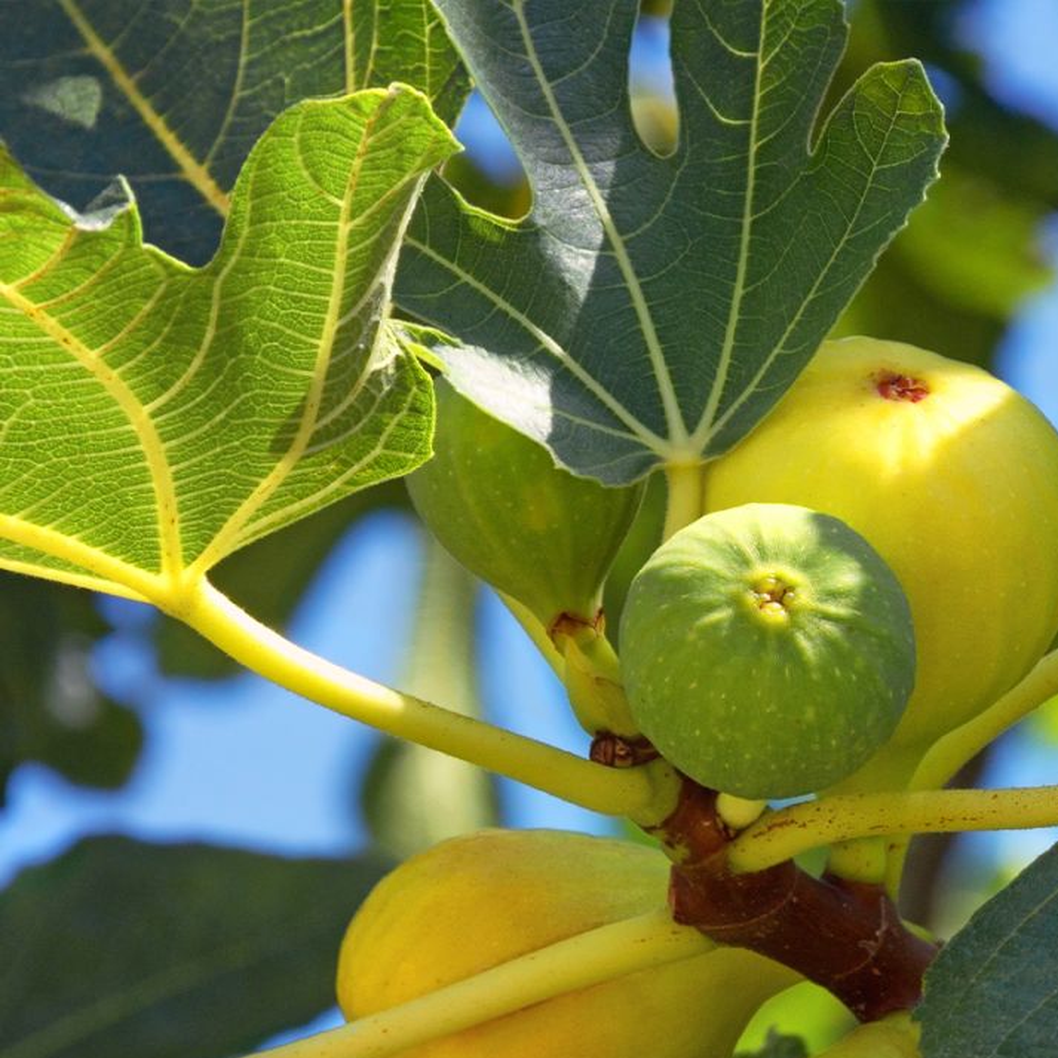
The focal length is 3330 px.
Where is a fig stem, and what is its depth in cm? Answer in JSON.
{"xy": [417, 713], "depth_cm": 39.4}
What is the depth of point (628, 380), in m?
0.425
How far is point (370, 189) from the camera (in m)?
0.374
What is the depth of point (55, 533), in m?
0.399
